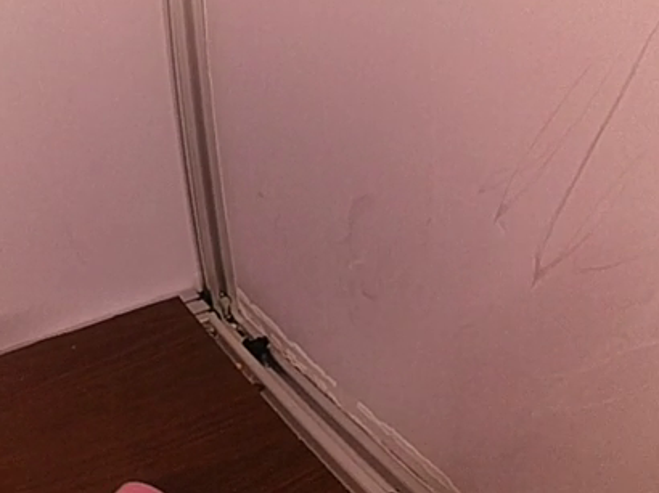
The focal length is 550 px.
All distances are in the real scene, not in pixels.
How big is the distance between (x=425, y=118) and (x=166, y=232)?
0.354 meters

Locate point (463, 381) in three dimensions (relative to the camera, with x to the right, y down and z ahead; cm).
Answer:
(7.6, 7.7, 29.8)

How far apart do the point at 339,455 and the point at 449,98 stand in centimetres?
23.8

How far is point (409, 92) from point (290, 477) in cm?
23.6

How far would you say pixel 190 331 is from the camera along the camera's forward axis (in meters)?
0.475

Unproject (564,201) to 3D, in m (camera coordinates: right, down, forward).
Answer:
(0.098, -0.019, 0.212)

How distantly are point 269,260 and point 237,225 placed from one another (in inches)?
2.57

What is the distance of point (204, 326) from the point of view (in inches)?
19.95

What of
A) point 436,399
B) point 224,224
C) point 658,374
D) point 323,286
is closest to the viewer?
point 658,374

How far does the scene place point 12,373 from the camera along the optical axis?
1.373 ft

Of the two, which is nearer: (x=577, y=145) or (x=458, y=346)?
(x=577, y=145)

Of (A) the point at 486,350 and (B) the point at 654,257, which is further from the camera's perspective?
(A) the point at 486,350

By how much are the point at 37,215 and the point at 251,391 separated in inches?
10.52

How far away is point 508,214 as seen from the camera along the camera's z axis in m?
0.240

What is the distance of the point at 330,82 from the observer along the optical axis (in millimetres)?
334

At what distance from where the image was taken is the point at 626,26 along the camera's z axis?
166mm

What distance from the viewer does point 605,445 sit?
0.217 meters

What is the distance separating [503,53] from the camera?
21.7 centimetres

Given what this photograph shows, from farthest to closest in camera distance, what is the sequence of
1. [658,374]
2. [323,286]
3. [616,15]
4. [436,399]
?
[323,286], [436,399], [658,374], [616,15]

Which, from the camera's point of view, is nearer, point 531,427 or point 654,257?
point 654,257

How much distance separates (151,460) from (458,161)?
0.268 m

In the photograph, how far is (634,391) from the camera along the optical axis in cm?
20.0

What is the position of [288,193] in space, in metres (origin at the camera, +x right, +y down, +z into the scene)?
(-0.032, -0.041, 0.421)
